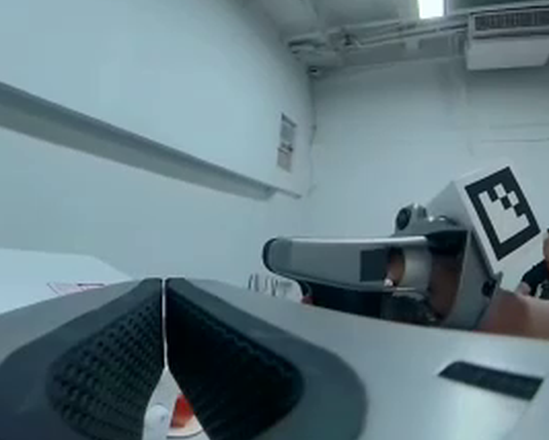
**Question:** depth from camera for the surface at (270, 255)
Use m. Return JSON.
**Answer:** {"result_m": 0.22}

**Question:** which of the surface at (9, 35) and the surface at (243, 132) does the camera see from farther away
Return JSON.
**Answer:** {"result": "surface at (243, 132)"}

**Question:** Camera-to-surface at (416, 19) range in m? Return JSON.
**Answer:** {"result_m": 2.58}

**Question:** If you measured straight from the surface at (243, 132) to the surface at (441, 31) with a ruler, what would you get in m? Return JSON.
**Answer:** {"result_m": 2.29}

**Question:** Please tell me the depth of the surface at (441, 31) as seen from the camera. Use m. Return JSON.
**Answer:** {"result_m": 2.79}

